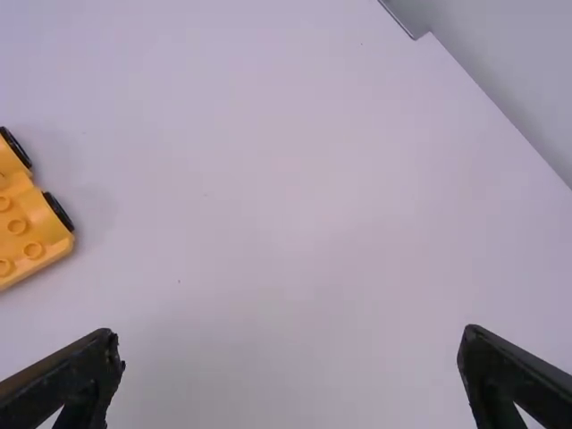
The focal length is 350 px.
In the left-right direction, how far is the paler yellow block at pixel <37, 228> from the fingers? I need it in inches. Leave out the unit. Positive means left. Answer: +5.3
what's the forward distance to the paler yellow block at pixel <37, 228> from the fingertips along the approach axis
I need it in inches. Leave out the unit. Answer: 3.7
